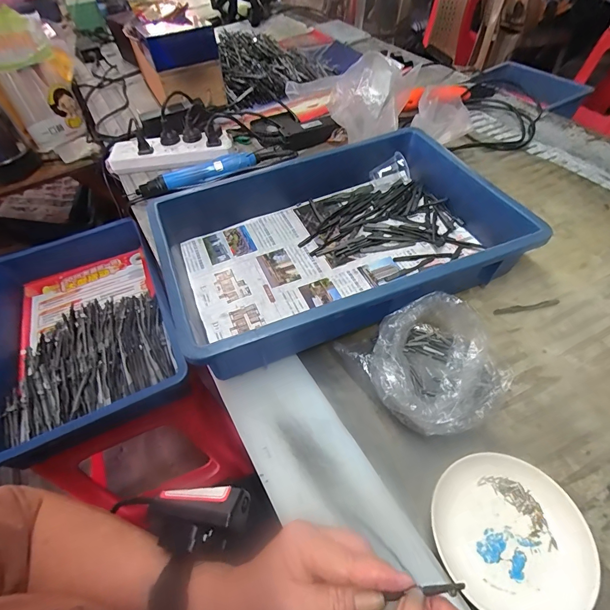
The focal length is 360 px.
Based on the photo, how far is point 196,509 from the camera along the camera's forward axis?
0.843 feet

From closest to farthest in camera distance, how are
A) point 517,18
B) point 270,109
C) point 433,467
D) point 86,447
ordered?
point 433,467 < point 86,447 < point 270,109 < point 517,18

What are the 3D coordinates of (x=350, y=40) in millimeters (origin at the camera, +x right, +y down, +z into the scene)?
(126, -727, 977)

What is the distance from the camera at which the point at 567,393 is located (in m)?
0.370

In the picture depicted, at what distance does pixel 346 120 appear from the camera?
24.75 inches

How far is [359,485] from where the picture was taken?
32.1cm

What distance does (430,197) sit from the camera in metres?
0.558

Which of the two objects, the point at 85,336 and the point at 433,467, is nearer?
the point at 433,467

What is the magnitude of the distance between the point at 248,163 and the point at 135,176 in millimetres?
223

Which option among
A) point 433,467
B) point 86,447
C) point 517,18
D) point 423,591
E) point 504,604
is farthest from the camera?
point 517,18

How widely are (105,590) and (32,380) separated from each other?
401mm

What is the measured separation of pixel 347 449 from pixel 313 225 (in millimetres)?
327

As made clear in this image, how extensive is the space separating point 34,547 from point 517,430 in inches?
16.39

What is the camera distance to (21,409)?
1.694 ft

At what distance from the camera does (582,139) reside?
64.6 centimetres

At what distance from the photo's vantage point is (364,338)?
1.373 ft

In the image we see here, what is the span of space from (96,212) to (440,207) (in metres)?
1.387

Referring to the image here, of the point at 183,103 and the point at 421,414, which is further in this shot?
the point at 183,103

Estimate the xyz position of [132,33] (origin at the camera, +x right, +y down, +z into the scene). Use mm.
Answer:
(-357, -564, 737)

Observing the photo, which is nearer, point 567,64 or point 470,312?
point 470,312

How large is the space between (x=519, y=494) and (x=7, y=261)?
0.876 metres

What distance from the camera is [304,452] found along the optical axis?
340 mm

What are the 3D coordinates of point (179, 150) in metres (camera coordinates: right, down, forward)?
(-0.234, -0.287, 0.662)
